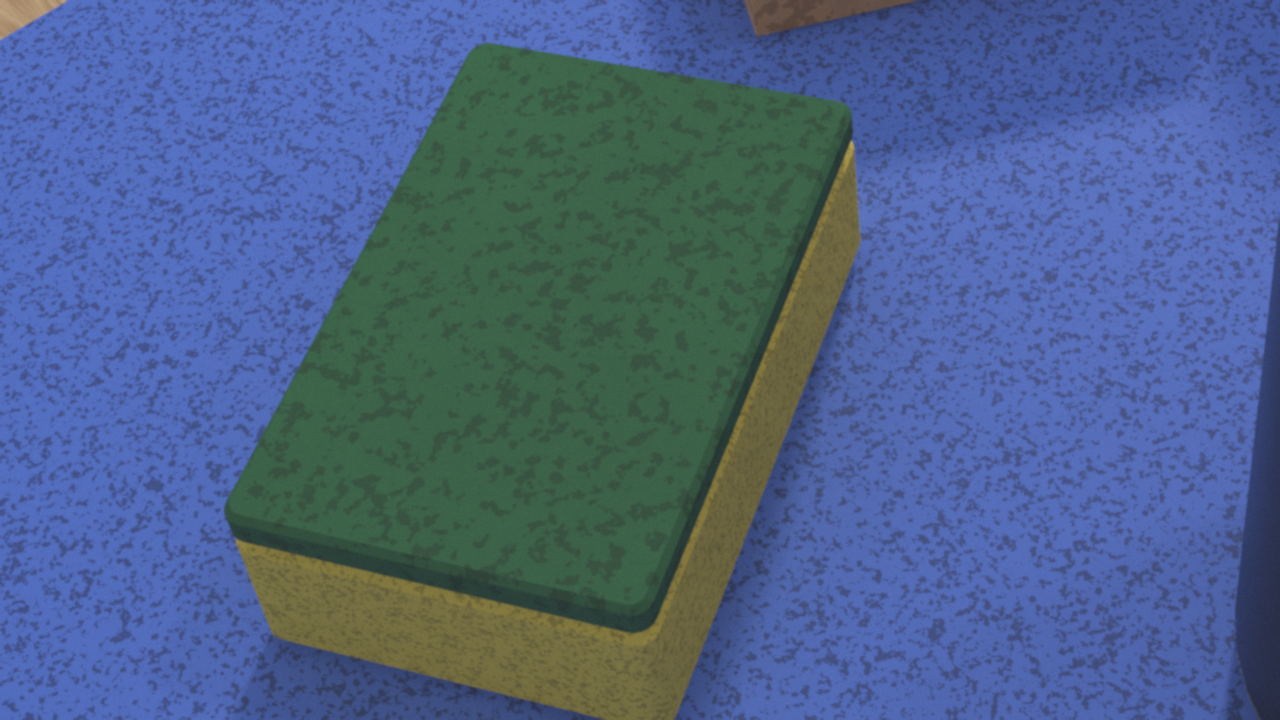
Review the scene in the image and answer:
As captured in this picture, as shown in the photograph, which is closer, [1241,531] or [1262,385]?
[1262,385]

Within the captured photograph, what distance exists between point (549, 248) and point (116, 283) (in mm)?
86

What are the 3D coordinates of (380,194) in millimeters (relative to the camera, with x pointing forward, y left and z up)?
(425, 42, 27)

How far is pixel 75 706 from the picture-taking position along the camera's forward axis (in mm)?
368

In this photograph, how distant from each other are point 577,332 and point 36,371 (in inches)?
3.88

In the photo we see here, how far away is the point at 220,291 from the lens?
0.415m

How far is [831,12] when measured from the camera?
0.436 meters

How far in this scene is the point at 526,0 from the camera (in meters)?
0.450

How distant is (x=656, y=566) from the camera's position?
13.15 inches

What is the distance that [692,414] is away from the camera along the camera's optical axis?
34.9 cm

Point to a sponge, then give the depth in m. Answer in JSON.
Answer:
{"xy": [556, 382], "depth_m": 0.355}

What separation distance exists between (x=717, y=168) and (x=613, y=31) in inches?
2.88

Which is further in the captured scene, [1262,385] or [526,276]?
[526,276]

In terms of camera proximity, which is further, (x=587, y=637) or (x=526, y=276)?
(x=526, y=276)

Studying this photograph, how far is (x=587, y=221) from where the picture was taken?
37.4cm

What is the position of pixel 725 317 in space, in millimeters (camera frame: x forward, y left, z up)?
(359, -12, 6)

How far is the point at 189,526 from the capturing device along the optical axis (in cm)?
38.6

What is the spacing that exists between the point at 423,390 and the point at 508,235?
0.030m
